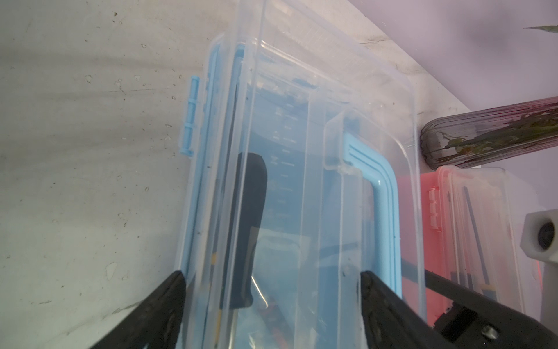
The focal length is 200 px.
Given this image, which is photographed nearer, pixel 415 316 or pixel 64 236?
pixel 415 316

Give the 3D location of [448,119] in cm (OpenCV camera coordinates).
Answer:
(33.1, -9.3, 37.3)

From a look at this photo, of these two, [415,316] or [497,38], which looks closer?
[415,316]

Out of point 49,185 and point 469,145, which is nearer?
point 49,185

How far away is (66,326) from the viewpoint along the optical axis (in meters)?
0.133

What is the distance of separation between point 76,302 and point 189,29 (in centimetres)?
23.4

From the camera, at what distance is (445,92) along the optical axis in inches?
19.31

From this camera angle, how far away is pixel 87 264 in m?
0.142

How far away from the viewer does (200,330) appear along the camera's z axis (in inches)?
3.59

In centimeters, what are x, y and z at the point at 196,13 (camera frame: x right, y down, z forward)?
(-8.2, -15.4, 20.3)

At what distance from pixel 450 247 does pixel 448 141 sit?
0.206 metres

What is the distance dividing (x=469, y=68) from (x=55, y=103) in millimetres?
709

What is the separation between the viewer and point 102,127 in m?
0.155

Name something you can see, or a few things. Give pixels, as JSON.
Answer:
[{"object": "blue handle", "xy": [384, 193]}]

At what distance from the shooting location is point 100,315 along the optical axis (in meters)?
0.141

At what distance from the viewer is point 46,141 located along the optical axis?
13.9 centimetres

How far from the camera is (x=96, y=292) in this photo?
5.58 inches

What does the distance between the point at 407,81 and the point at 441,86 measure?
0.549 feet
